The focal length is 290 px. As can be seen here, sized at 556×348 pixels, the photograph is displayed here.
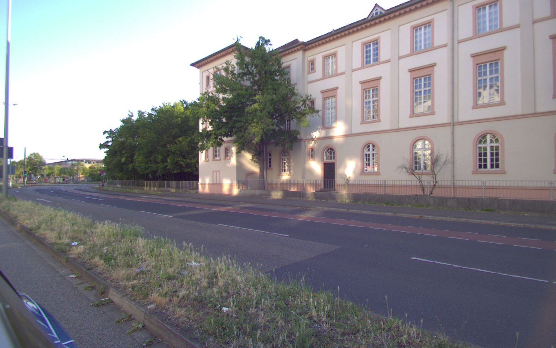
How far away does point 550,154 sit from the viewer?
1480 centimetres

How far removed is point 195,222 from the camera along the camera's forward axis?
33.2ft

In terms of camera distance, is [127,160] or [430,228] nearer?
[430,228]

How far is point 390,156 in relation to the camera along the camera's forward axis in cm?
2031

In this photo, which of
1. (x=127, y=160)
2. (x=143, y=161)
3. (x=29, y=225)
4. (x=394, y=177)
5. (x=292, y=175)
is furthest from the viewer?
(x=127, y=160)

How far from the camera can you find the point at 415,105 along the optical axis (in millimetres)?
19568

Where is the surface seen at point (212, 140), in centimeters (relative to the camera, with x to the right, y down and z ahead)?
(-485, -253, 2286)

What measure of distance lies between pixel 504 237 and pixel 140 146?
39.4 meters

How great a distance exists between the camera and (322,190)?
2358 centimetres

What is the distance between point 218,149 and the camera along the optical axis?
27.2 meters

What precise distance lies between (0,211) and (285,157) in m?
19.3

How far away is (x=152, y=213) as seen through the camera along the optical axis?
12.8 metres

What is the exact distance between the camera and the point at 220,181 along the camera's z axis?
26627 millimetres

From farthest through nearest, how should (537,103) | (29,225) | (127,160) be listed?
(127,160), (537,103), (29,225)

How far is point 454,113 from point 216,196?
18840mm

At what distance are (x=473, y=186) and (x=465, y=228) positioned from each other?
957cm

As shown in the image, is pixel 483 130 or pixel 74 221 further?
pixel 483 130

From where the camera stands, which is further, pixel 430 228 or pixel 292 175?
pixel 292 175

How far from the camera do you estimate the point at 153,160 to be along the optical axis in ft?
112

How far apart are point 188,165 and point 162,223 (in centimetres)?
2485

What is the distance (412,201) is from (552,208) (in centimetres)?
537

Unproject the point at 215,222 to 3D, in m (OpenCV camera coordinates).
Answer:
(-2.05, 1.69, 10.22)

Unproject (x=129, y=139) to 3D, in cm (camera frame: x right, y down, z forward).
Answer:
(-1920, -429, 3843)
